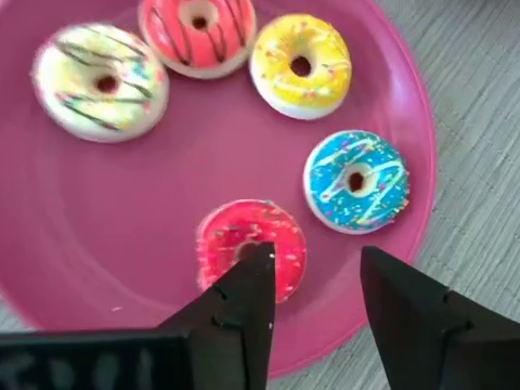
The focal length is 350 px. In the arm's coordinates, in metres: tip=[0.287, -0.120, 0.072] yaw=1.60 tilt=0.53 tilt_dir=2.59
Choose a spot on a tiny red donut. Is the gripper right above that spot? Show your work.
Tiny red donut: pixel (246, 222)
Where the gripper would land: (263, 247)
Offset right in the image ~ -0.013 m
Offset up in the image ~ 0.012 m
Image right, in the arm's axes = (cos(yaw), sin(yaw)) = (cos(1.60), sin(1.60)) = (-0.029, 1.000)
Image up, in the arm's axes = (-sin(yaw), cos(yaw)) = (-1.000, -0.029)
Move = offset right * image right + offset up * image up = -0.013 * (-0.029, 1.000) + 0.012 * (-1.000, -0.029) = (-0.012, -0.013) m
Goal = tip + move = (0.287, -0.120) + (-0.012, -0.013) = (0.275, -0.133) m
Distance to move = sqrt((-0.012)**2 + (-0.013)**2) = 0.018 m
Lined up (within 0.02 m)? 0.018 < 0.02, so yes
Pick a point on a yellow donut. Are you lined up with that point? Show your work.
Yellow donut: pixel (299, 36)
Where the gripper would land: (263, 247)
Offset right in the image ~ 0.012 m
Offset up in the image ~ 0.107 m
Image right, in the arm's axes = (cos(yaw), sin(yaw)) = (cos(1.60), sin(1.60)) = (-0.029, 1.000)
Image up, in the arm's axes = (-sin(yaw), cos(yaw)) = (-1.000, -0.029)
Move = offset right * image right + offset up * image up = 0.012 * (-0.029, 1.000) + 0.107 * (-1.000, -0.029) = (-0.107, 0.009) m
Goal = tip + move = (0.287, -0.120) + (-0.107, 0.009) = (0.180, -0.111) m
Distance to move = sqrt((-0.107)**2 + 0.009**2) = 0.107 m
Lined up (within 0.02 m)? 0.107 >= 0.02, so no
